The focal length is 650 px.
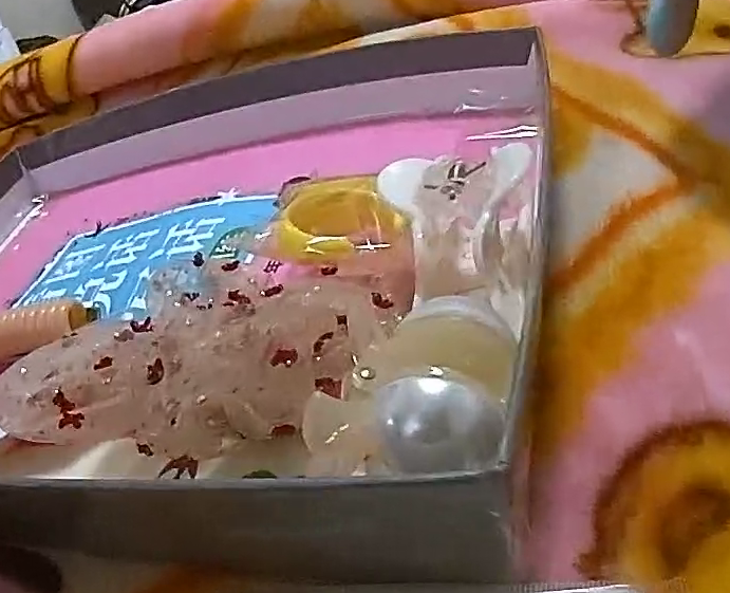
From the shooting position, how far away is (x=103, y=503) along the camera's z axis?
0.12 m

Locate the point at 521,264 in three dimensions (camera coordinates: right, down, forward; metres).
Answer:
(0.034, -0.008, 0.143)

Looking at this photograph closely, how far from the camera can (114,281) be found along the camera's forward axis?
0.809 feet

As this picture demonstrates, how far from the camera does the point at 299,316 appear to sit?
0.13 m

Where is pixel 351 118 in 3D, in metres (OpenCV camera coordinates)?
(-0.008, -0.086, 0.304)

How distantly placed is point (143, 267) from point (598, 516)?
0.19 m

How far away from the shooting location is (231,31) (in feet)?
1.38

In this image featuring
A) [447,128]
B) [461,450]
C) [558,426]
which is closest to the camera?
[461,450]

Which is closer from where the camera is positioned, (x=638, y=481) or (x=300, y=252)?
(x=638, y=481)

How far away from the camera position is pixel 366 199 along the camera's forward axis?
196mm

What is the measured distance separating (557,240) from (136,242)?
0.17 m

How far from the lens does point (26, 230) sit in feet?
1.13

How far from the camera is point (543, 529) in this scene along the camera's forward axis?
0.410 ft

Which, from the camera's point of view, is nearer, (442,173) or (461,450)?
(461,450)

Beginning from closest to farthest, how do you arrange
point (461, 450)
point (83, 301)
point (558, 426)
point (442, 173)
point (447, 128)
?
point (461, 450) < point (558, 426) < point (442, 173) < point (83, 301) < point (447, 128)

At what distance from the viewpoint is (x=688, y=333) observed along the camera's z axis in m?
0.15

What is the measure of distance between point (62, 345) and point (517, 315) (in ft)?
0.38

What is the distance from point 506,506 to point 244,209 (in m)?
0.19

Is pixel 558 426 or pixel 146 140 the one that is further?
pixel 146 140

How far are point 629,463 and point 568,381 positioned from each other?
2.8 centimetres

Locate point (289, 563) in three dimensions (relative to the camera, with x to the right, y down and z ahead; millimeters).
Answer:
(-16, 53, 122)

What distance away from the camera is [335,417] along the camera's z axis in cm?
11.6

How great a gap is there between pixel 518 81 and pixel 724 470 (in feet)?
0.67
